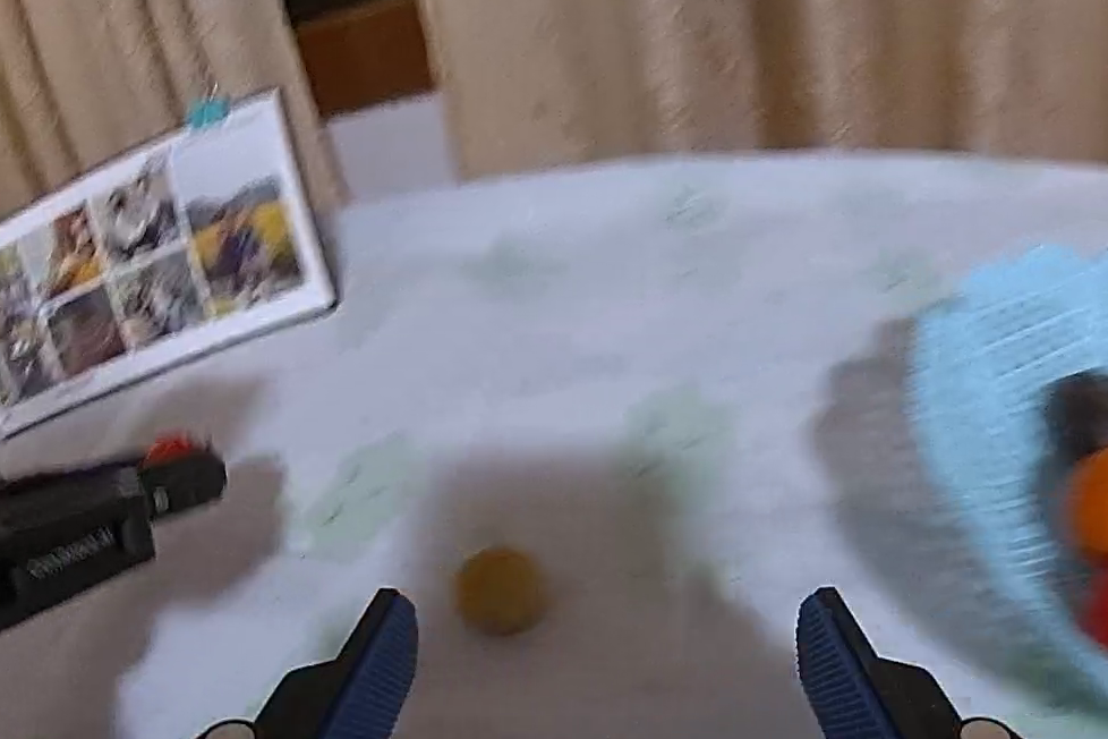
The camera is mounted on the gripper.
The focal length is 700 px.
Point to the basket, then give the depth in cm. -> (972, 340), 20.3 cm
